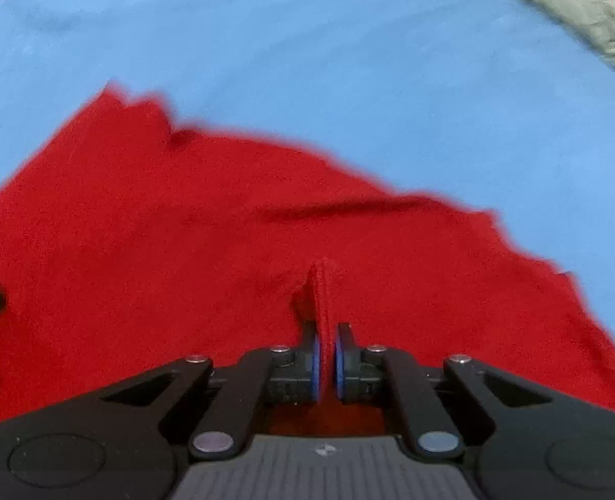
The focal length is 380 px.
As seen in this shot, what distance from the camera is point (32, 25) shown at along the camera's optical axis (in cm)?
27.2

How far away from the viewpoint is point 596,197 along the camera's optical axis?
33.6 cm

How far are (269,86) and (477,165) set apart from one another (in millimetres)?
187

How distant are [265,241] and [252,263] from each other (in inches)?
0.57

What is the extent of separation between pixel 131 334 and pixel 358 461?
12.8cm

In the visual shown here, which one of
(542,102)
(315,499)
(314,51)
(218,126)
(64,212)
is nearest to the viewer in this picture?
(315,499)

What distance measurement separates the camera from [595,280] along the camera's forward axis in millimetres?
267

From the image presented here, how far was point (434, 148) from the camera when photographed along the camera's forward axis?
0.296 metres

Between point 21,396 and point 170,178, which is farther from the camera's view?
point 170,178

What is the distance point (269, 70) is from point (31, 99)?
8.10 inches

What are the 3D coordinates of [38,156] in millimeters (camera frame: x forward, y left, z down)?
(195, 172, -59)

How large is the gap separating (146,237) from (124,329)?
0.155ft

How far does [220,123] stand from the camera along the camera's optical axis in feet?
0.840

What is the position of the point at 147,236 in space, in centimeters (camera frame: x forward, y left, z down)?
(17.6, 7.9, -0.7)

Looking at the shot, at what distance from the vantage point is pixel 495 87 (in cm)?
39.7

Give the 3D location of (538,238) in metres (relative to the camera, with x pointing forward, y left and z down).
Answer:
(0.273, -0.189, -0.010)

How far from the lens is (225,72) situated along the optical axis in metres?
0.289

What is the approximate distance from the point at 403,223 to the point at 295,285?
0.075 m

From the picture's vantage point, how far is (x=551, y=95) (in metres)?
0.447

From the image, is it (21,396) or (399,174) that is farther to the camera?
(399,174)

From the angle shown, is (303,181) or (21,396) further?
(303,181)

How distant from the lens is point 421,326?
0.597ft

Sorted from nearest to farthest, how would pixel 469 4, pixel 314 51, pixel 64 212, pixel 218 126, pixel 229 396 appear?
pixel 229 396 < pixel 64 212 < pixel 218 126 < pixel 314 51 < pixel 469 4
